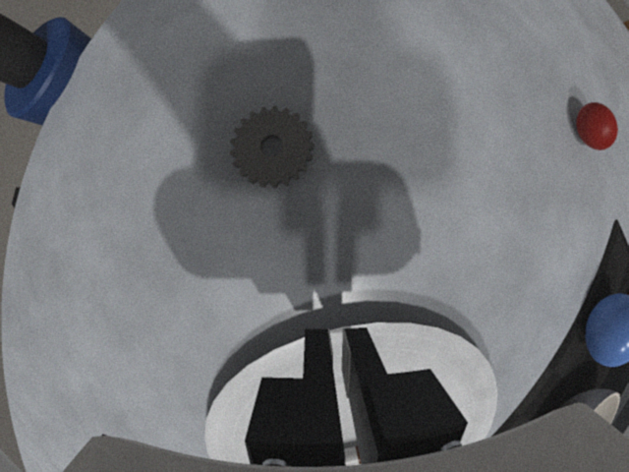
| point-to-point distance the ball at x=597, y=126–the gear at x=266, y=131 (centimeters) | 24 |
| the gear at x=266, y=131 depth estimate (centimeters) | 13 |
| the ball at x=597, y=126 distance from lens (centimeters) | 12 |
